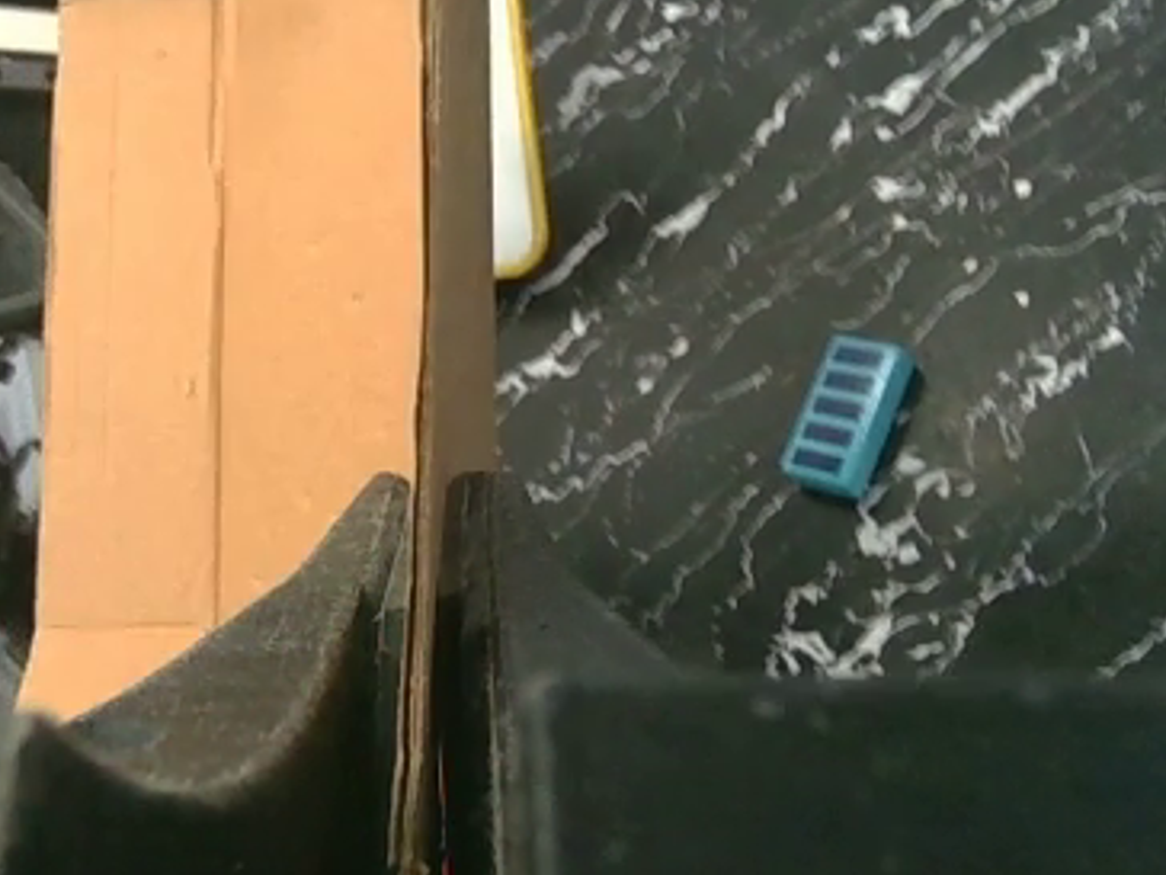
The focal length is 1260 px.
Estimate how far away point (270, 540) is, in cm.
30.5
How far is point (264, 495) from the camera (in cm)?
30.7
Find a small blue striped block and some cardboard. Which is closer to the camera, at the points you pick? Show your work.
Small blue striped block: pixel (866, 376), depth ≈ 47.1 cm
Cardboard: pixel (267, 302), depth ≈ 31.3 cm
Comparison: 31.3 < 47.1
Closer to the camera: cardboard
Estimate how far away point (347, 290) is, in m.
0.301
